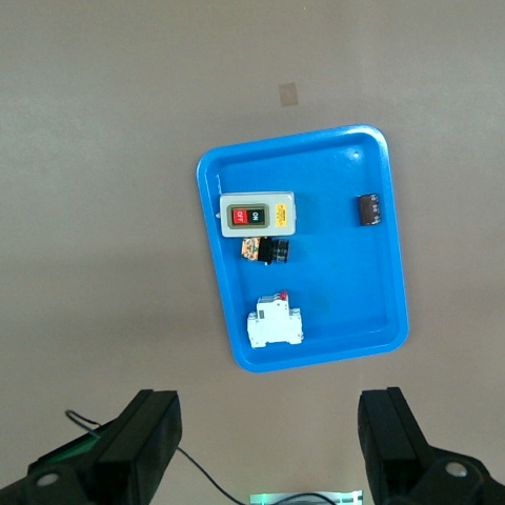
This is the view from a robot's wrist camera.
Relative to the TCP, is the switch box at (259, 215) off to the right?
no
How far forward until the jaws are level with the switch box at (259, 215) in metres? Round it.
0.38
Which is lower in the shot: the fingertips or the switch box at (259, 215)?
the fingertips
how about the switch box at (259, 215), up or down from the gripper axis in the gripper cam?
up
